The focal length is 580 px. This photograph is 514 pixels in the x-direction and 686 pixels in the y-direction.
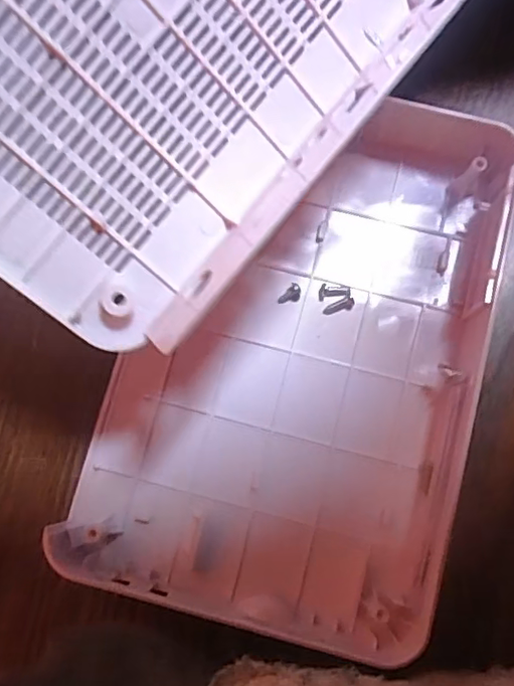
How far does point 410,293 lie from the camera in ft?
0.705

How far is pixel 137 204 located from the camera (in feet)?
0.503

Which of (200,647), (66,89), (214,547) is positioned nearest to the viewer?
(66,89)

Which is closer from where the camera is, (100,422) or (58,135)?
(58,135)

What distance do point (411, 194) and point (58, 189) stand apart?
135mm

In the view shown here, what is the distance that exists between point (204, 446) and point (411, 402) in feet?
0.246

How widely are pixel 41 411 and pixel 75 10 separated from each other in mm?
128

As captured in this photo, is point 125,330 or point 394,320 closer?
point 125,330

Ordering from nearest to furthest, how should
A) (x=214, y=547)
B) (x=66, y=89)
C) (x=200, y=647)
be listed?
(x=66, y=89) < (x=200, y=647) < (x=214, y=547)

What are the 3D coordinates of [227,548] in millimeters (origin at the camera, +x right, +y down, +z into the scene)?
(-10, 70, 194)

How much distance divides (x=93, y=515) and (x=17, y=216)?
0.104 meters

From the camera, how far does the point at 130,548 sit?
19.5 centimetres

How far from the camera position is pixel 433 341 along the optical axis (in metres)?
0.212

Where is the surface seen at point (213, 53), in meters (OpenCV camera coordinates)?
(-0.011, -0.073, 0.152)

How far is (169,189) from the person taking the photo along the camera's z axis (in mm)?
155

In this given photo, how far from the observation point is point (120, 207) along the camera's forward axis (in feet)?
0.498

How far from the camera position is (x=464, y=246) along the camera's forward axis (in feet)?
0.707

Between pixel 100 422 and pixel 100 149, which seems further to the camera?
pixel 100 422

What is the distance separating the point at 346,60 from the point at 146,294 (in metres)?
0.084

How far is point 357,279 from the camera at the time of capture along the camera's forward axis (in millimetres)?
215

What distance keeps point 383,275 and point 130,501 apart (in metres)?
0.121

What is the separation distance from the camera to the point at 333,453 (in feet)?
0.664

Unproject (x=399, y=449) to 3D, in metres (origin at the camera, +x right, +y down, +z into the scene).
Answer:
(0.050, 0.037, 0.203)
